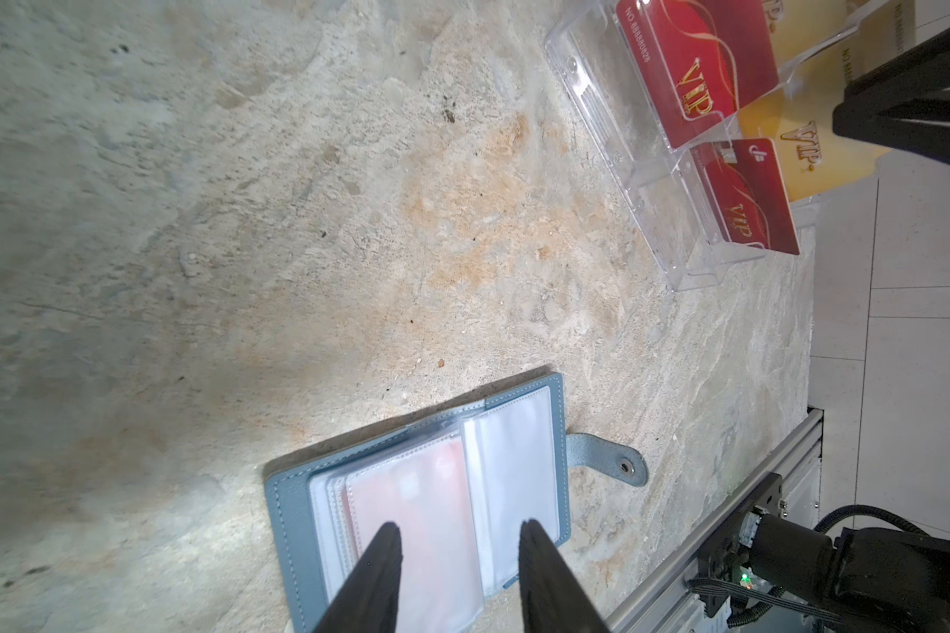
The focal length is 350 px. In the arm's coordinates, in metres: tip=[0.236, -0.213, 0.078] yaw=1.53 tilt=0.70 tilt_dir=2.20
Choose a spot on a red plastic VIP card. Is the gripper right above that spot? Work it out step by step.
Red plastic VIP card: at (700, 45)
Spot straight below the gripper: (375, 467)
Gap right in the picture ≈ 0.166 m
Gap up in the picture ≈ 0.190 m
Picture right, in the arm's axes = (cos(yaw), sin(yaw)) = (cos(1.53), sin(1.53)) = (0.041, 0.999)
Picture up, in the arm's axes = (-sin(yaw), cos(yaw)) = (-0.999, 0.041)
Move = gap right × picture right + gap up × picture up = 0.166 × (0.041, 0.999) + 0.190 × (-0.999, 0.041) = (-0.183, 0.174) m
Target = tip + move = (0.236, -0.213) + (-0.183, 0.174) = (0.053, -0.039) m
Distance to move = √((-0.183)² + 0.174²) = 0.253 m
Lined up (within 0.02 m)? 0.253 ≥ 0.02, so no
